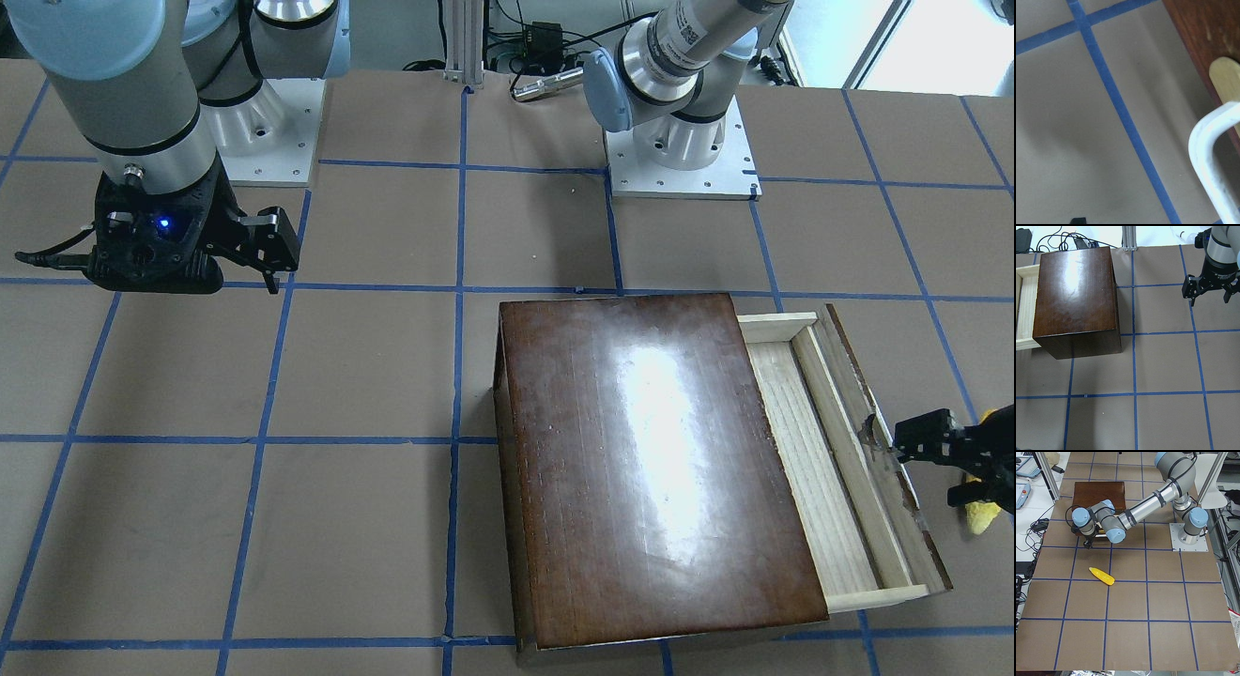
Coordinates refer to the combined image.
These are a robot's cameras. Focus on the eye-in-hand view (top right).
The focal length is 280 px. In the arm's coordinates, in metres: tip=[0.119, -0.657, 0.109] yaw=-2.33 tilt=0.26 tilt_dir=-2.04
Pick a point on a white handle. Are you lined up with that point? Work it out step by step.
White handle: at (1214, 170)
Where the gripper would land: (1133, 178)
Offset right in the image ≈ 0.012 m
Offset up in the image ≈ 0.036 m
Image right, in the arm's axes = (cos(yaw), sin(yaw)) = (cos(-2.33), sin(-2.33)) = (-0.688, -0.725)
Image up, in the arm's axes = (-sin(yaw), cos(yaw)) = (0.725, -0.688)
Move = offset right × image right + offset up × image up = 0.012 × (-0.688, -0.725) + 0.036 × (0.725, -0.688) = (0.018, -0.033) m
Target = tip + move = (0.119, -0.657) + (0.018, -0.033) = (0.137, -0.690) m
Length of the move = √(0.018² + (-0.033)²) = 0.038 m
Lined up (within 0.02 m)? 0.038 ≥ 0.02, so no
